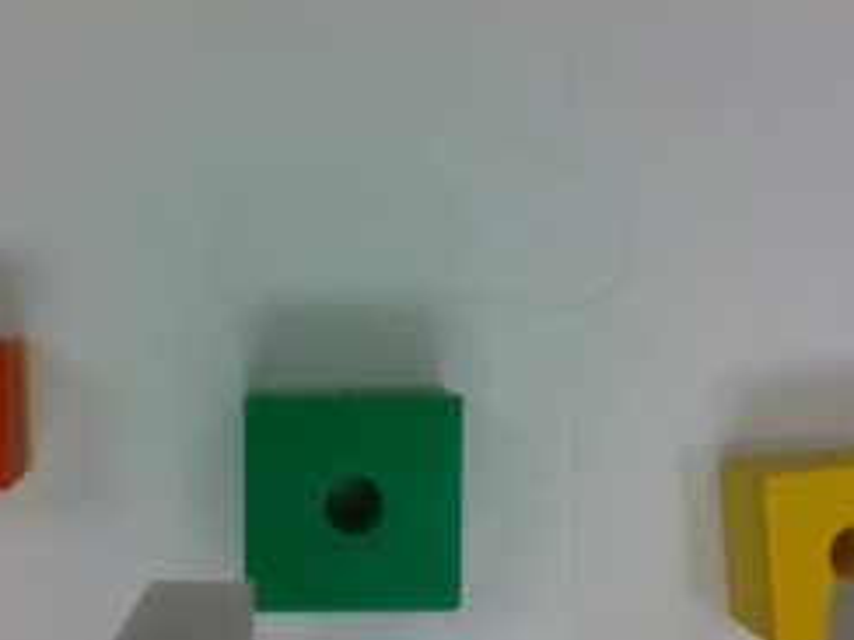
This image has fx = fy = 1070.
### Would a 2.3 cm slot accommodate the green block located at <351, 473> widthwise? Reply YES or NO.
NO

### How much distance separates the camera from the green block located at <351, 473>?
Maybe 27.1 cm.

